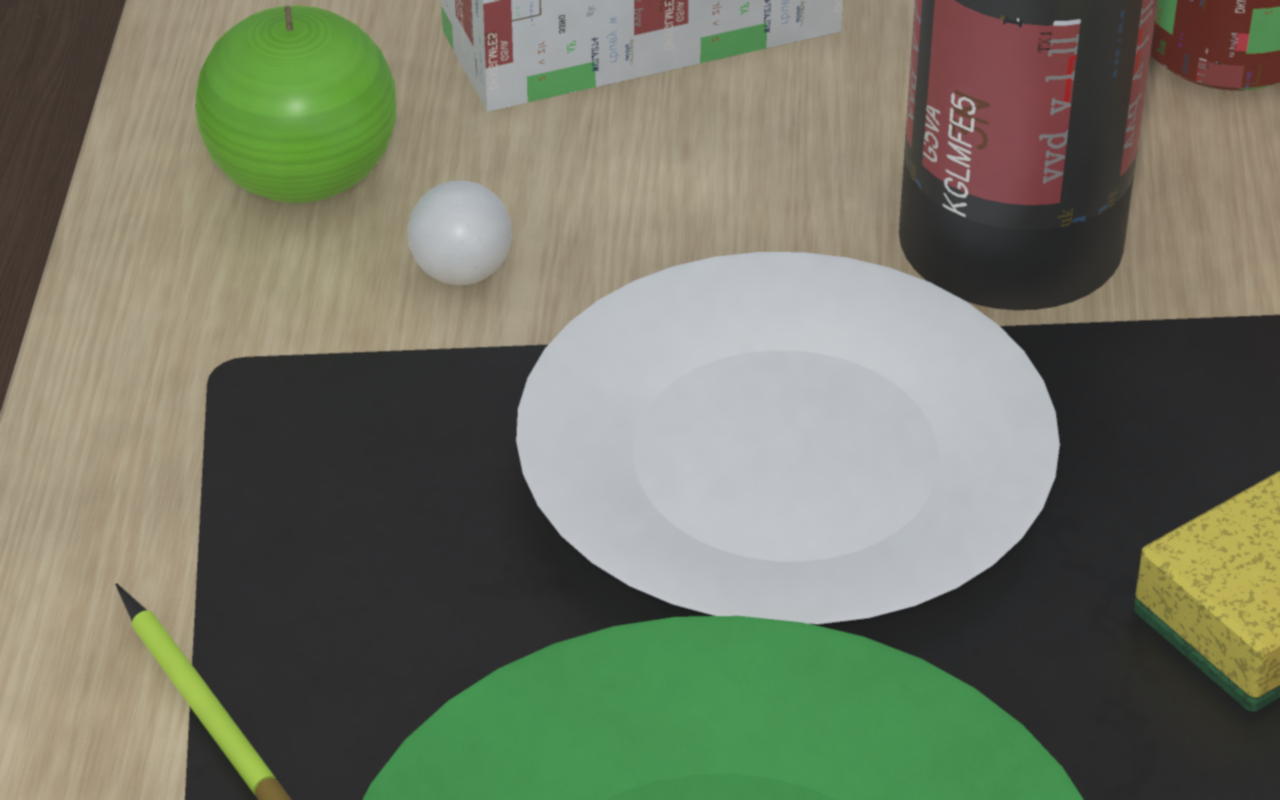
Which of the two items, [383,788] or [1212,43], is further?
[1212,43]

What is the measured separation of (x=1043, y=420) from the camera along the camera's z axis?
116.8 cm

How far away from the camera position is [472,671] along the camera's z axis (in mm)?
1101

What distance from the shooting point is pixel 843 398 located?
1195mm

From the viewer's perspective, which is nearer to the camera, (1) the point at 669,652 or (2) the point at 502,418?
(1) the point at 669,652

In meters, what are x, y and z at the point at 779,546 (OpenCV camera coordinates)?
(0.049, 0.051, 1.139)

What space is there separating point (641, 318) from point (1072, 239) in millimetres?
164

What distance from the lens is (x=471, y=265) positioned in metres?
1.228

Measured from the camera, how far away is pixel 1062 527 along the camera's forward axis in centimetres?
115.2

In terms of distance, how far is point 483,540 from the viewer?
3.762ft

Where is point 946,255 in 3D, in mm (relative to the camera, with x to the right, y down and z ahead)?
(116, -55, 1235)

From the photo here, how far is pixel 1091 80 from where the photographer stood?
1170 mm

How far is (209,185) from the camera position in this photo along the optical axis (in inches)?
50.98

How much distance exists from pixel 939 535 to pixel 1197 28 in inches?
11.68

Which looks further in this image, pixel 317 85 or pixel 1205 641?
pixel 317 85

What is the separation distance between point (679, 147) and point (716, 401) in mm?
158

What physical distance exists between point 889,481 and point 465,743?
20.1cm

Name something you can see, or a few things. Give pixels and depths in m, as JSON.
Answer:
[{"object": "plate", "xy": [787, 437], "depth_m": 1.180}]
